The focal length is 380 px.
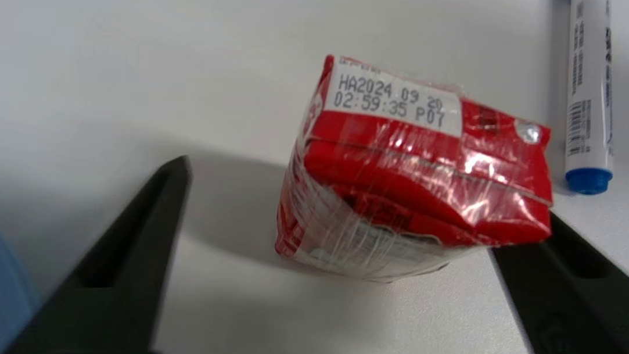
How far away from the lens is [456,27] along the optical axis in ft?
0.622

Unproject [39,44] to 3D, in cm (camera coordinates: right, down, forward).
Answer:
(-12.5, -6.0, 16.5)

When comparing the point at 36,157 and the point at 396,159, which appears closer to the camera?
the point at 396,159

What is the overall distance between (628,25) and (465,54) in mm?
92

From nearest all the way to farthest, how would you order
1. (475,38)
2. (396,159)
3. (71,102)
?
(396,159)
(71,102)
(475,38)

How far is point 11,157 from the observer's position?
148 mm

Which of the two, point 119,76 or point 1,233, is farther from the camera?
point 119,76

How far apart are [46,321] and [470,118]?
0.283 feet

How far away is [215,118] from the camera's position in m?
0.162

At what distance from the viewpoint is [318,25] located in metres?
0.183

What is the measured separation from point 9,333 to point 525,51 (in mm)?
249

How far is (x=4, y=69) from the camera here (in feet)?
0.525

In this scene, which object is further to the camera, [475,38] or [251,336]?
[475,38]

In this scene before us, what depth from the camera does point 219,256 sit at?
145mm

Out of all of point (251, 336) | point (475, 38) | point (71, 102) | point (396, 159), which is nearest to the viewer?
point (396, 159)

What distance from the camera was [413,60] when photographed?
0.181 m

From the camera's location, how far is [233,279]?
14.2 centimetres

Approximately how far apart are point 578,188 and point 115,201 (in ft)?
0.630

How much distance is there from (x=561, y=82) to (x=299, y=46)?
0.128 metres

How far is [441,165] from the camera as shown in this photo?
70mm

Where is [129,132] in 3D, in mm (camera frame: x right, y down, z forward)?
(-79, -19, 157)

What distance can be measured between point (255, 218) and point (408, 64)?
4.03 inches

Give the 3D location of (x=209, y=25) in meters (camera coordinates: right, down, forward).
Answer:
(-0.050, -0.071, 0.177)
